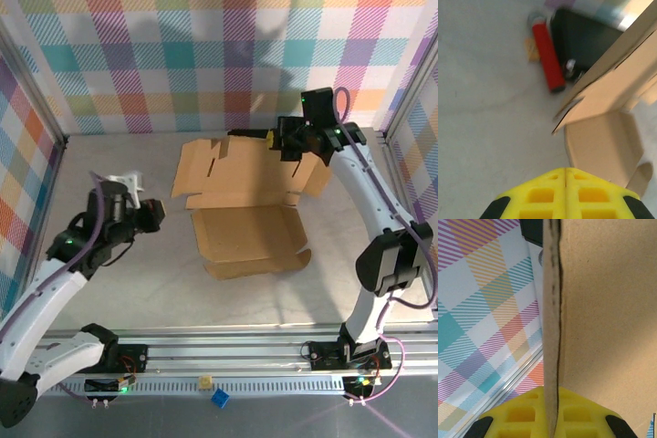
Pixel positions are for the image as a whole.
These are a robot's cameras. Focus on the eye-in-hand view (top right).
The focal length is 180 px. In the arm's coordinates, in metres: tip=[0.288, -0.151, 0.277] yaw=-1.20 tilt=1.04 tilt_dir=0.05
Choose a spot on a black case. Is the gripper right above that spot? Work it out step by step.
Black case: at (587, 39)
Spot straight below the gripper: (490, 198)
Error right in the image ≈ 0.162 m
Error up in the image ≈ 0.380 m
Image right, in the arm's axes = (cos(yaw), sin(yaw)) = (cos(-1.20), sin(-1.20)) = (0.362, -0.932)
Image up, in the arm's axes = (-sin(yaw), cos(yaw)) = (0.932, 0.362)
Move = error right * image right + error up * image up = 0.162 * (0.362, -0.932) + 0.380 * (0.932, 0.362) = (0.413, -0.013) m
Target = tip + move = (0.288, -0.151) + (0.413, -0.013) = (0.701, -0.164) m
Distance to move = sqrt(0.413^2 + (-0.013)^2) = 0.413 m
Lined up (within 0.02 m)? 0.413 >= 0.02, so no
